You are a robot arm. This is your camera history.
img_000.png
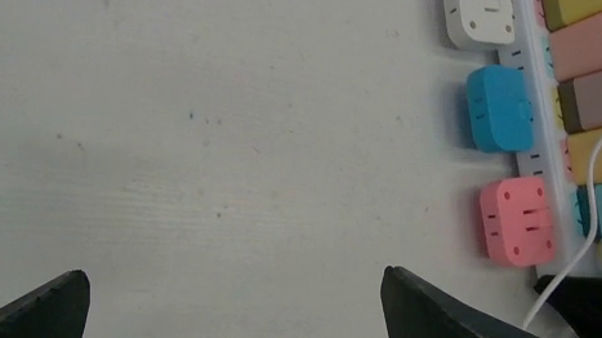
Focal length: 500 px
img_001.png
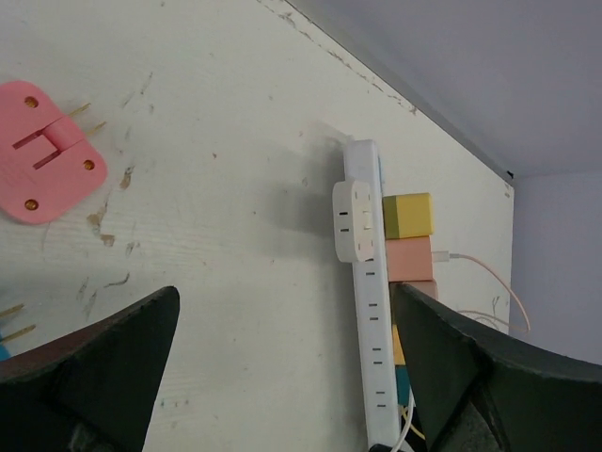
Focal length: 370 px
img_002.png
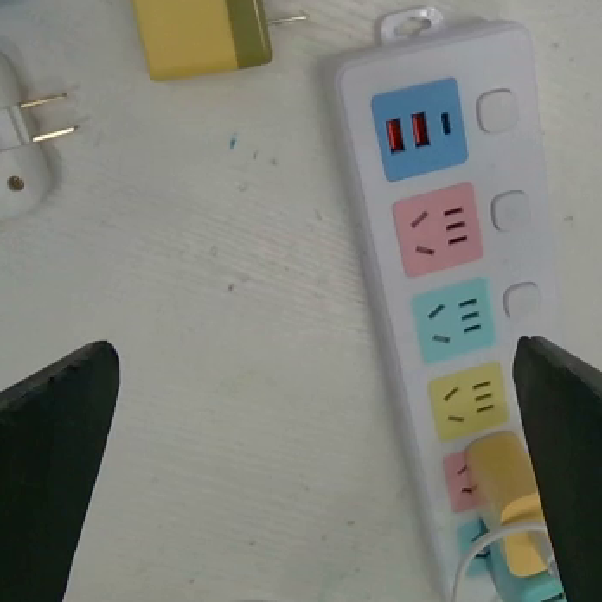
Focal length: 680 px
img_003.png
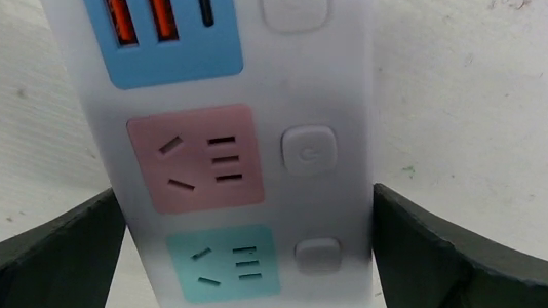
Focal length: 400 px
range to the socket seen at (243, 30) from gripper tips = 73 mm
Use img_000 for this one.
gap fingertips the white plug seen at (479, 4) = 351 mm
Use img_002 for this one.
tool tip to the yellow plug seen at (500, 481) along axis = 31 mm
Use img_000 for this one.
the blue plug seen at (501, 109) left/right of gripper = Right
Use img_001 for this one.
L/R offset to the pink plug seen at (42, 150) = Left 131 mm
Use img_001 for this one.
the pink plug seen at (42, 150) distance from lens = 191 mm
